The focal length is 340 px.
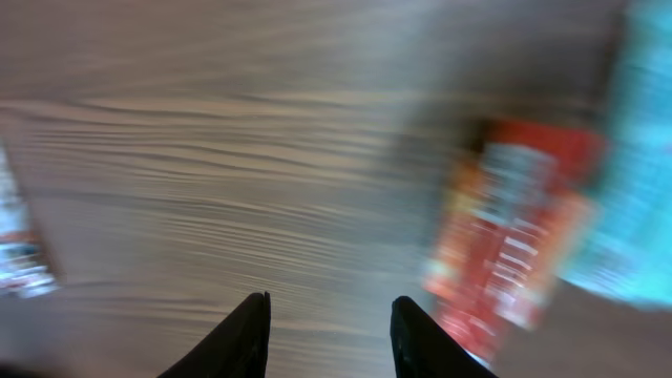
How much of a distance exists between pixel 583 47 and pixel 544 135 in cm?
4.8

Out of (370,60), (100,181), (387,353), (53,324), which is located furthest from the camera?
(53,324)

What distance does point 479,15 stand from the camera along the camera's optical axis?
0.471 ft

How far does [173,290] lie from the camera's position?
11.40 inches

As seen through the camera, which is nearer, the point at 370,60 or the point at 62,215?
the point at 370,60

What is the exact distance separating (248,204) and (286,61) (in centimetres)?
9.5

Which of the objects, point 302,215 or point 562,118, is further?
point 302,215

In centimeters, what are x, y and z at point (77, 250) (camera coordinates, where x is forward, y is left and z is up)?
(31.2, 23.6, -5.8)

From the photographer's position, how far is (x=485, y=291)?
0.158 m

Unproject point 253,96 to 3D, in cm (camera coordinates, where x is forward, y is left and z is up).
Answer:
(19.2, 4.5, 5.2)

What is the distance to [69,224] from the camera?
299 mm

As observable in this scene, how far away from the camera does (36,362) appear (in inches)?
17.75

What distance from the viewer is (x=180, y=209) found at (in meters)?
0.247

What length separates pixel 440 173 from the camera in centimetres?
17.6

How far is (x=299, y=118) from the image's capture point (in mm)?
189

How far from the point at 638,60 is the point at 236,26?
0.573ft

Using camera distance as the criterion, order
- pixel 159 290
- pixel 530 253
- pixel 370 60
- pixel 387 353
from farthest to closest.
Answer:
pixel 159 290, pixel 387 353, pixel 370 60, pixel 530 253

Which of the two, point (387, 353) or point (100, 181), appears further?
point (100, 181)

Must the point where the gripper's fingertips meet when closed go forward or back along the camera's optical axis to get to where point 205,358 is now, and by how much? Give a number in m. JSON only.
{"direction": "back", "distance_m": 0.035}

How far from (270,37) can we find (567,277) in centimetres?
18.7

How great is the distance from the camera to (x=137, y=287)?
305 mm

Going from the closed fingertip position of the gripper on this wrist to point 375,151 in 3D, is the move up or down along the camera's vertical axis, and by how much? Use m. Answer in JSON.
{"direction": "up", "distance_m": 0.054}

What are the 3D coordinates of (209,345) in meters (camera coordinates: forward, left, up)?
(0.064, 0.023, -0.030)

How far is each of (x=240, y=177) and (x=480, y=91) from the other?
146mm

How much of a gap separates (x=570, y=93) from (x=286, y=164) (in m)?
0.145

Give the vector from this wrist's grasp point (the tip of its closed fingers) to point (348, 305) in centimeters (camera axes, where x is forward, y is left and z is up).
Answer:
(13.9, -1.1, -4.6)

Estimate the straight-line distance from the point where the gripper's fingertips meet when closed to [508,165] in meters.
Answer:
0.086
